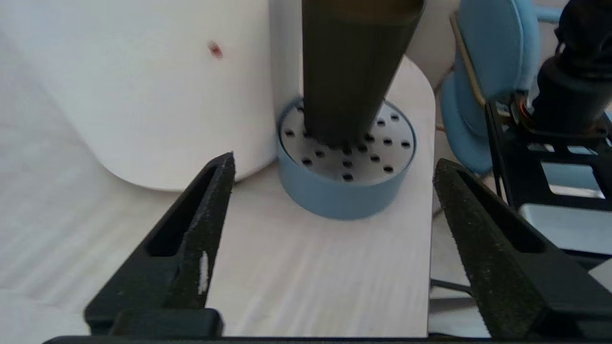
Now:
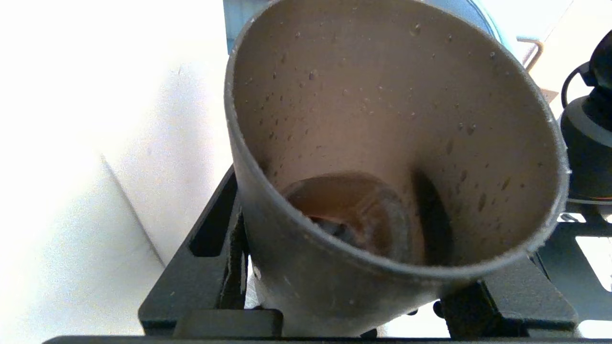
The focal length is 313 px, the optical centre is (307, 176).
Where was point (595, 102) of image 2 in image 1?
[563, 55]
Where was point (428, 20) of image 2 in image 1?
out of view
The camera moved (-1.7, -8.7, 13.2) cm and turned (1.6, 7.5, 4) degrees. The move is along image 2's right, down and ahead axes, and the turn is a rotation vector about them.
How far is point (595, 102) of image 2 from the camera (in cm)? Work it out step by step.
Same point in image 1: (563, 55)
Lens distortion: small
Without the rotation = (563, 55) rotated by (-1.6, -7.5, -4) degrees = (491, 61)
Disparity in x = 491 - 595 = -104 px
Pixels from centre = 491 - 307 = 184 px
Depth = (focal length × move right - pixels from centre × move ahead) / disparity = (313 × (-1.7) - 184 × 13.2) / (-104) = (-532.1 - 2428.8) / (-104) = -2960.9 / (-104) = 28.5 cm
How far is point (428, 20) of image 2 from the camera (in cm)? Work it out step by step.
Same point in image 1: out of view, so can't triangulate
Depth ≈ 11.0 cm
